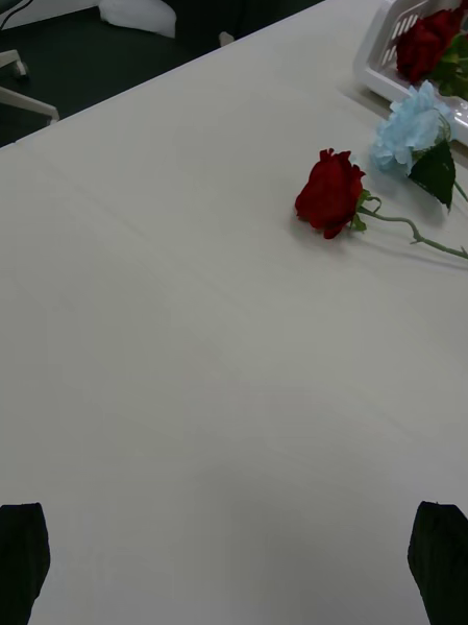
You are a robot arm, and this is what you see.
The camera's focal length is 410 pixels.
Which object lies further away from the lens, pixel [262, 431] or pixel [213, 267]?
Answer: pixel [213, 267]
How far does pixel [217, 575] sit from pixel [325, 471], in centimeters? Just the number.
Answer: 11.0
Which one is more in the foreground, pixel [279, 209] or pixel [203, 319]?
Answer: pixel [203, 319]
Which sits in front relative to the camera, pixel [325, 471] or pixel [217, 575]?
Answer: pixel [217, 575]
What's the camera's distance to pixel [132, 548], in centimeters? Just the number.
Answer: 27.0
Determine the distance from pixel [279, 209] to pixel [262, 431]. Give it in centimeters. Just the number.
Answer: 25.9
